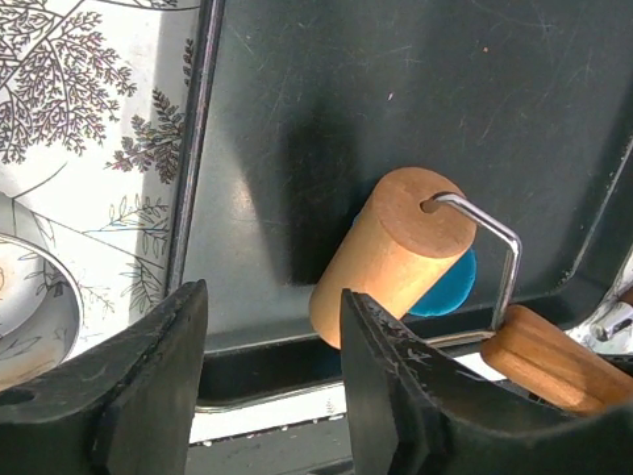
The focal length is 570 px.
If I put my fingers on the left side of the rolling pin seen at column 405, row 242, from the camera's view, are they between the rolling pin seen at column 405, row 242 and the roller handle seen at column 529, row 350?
No
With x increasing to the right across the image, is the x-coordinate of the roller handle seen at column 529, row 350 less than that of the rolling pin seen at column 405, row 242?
No
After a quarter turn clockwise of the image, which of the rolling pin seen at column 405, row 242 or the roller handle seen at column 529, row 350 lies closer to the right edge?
The rolling pin
